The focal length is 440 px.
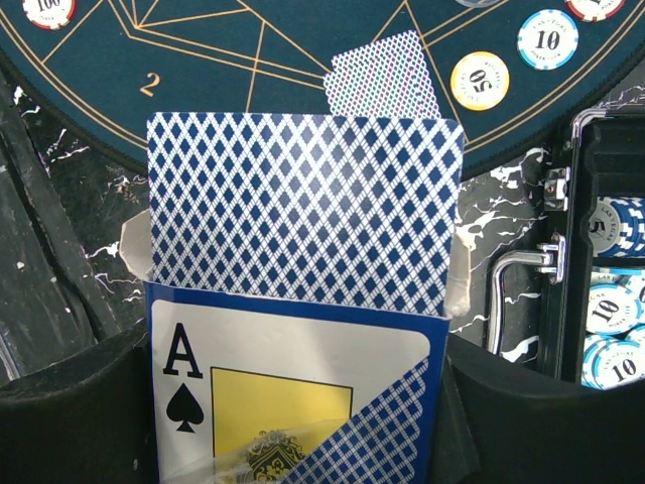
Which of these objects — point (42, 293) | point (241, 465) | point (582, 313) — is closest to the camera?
point (241, 465)

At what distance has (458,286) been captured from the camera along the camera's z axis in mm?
84

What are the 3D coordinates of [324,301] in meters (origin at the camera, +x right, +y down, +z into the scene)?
(0.000, 0.012, 0.086)

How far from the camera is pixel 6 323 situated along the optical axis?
33.5 centimetres

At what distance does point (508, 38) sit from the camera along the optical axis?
1.024ft

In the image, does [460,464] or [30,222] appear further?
[30,222]

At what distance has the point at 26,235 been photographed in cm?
33.2

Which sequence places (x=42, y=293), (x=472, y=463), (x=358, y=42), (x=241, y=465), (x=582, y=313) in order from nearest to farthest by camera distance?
1. (x=472, y=463)
2. (x=241, y=465)
3. (x=582, y=313)
4. (x=358, y=42)
5. (x=42, y=293)

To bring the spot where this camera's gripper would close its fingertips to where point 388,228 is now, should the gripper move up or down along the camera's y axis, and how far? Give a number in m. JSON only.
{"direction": "up", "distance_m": 0.023}

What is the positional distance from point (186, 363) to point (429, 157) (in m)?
0.065

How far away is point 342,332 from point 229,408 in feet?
0.101

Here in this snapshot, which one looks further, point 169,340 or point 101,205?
point 101,205

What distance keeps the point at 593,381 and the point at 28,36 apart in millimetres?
484

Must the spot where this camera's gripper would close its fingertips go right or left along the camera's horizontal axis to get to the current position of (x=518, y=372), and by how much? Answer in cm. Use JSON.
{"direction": "right", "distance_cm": 4.8}

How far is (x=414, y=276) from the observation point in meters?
0.083

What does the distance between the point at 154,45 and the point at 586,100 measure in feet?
1.016

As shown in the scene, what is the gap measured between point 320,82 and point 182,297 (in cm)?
26.0

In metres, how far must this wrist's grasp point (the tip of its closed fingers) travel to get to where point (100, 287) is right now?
0.248

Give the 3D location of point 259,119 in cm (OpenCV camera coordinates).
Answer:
(-1.2, -2.4, 8.4)

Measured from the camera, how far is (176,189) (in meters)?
0.088

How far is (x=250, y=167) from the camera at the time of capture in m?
0.085

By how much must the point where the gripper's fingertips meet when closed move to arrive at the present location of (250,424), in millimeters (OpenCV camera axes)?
(-3, 18, -56)

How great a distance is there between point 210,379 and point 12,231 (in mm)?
330

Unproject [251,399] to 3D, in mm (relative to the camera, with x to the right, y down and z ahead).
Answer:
(-15, 33, 91)

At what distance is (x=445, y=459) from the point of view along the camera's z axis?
0.277 feet

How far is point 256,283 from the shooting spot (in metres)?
0.087

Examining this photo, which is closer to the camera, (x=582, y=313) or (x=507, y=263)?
(x=582, y=313)
